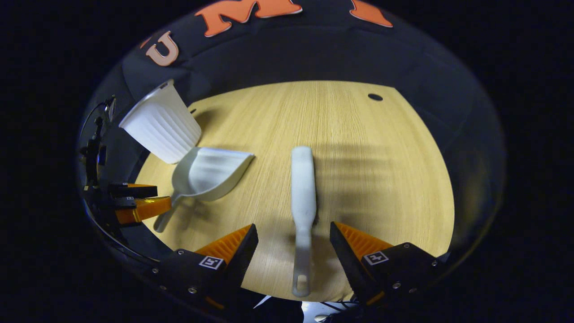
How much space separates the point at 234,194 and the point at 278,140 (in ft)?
0.495

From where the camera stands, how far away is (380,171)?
209mm

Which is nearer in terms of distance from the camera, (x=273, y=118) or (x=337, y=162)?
(x=337, y=162)

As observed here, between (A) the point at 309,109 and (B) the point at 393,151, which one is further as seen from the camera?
(A) the point at 309,109

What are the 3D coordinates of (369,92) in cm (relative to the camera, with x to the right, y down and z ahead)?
(25.8, -25.9, 34.4)

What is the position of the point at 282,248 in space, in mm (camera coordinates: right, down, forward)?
(-8, 136, 176)

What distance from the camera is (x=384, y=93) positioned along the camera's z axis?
334 mm

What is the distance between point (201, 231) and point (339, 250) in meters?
0.240

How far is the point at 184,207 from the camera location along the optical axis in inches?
9.57

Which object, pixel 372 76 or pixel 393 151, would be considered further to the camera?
pixel 372 76

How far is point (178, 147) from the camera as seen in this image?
28.7 cm

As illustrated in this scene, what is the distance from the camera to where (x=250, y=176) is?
25.7cm

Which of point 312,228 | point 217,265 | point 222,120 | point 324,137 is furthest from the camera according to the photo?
point 222,120

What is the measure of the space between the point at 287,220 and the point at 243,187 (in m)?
0.102

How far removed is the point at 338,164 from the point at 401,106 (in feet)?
1.052

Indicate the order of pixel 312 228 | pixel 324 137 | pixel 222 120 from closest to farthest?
pixel 312 228 → pixel 324 137 → pixel 222 120

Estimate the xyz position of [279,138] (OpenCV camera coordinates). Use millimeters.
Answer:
(-18, -63, 295)

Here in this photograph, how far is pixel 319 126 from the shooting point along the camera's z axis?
0.294 metres

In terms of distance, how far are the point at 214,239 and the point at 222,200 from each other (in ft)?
0.281

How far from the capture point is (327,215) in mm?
192

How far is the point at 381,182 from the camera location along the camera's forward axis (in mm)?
198

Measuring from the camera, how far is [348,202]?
195mm

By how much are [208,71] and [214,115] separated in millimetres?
226
